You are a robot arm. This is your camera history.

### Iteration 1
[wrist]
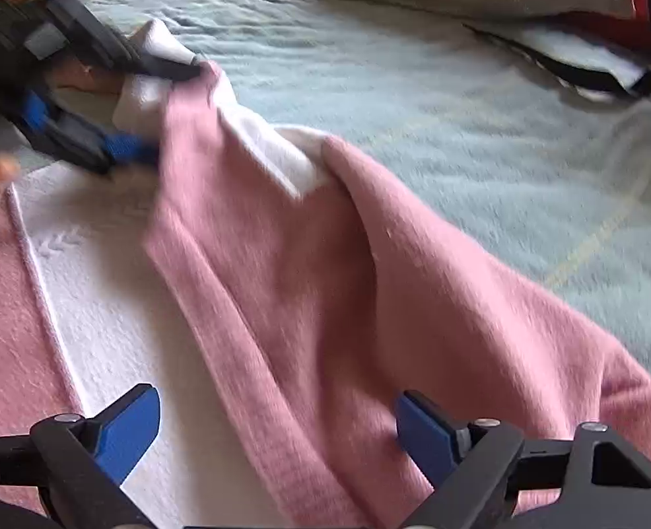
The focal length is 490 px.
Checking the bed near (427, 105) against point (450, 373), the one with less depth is point (450, 373).
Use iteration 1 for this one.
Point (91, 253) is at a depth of 26.3 cm.

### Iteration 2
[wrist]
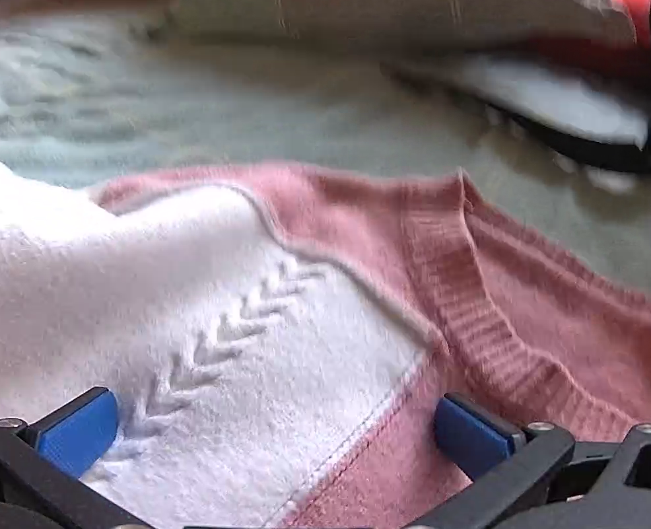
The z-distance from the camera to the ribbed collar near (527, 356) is 15.6 cm.
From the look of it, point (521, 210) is 23.2 cm from the camera.

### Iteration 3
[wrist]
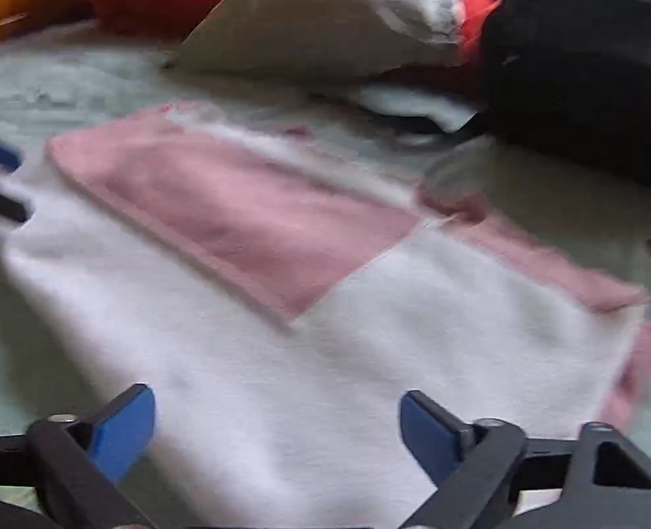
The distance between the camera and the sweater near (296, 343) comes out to 22.9 cm.
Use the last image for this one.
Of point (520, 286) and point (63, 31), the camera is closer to point (520, 286).
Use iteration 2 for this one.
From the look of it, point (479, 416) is 11.1 cm from the camera.
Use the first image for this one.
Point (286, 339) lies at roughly 21.2 cm from the camera.
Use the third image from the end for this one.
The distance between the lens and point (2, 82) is 16.7 cm.
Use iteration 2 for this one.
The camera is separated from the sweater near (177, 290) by 17.3 cm.
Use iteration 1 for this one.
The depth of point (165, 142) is 28.4 cm.
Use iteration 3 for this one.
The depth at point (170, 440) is 18.2 cm.
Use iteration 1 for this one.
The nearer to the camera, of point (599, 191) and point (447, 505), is point (447, 505).
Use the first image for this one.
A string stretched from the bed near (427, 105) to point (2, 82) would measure 31.2 cm.
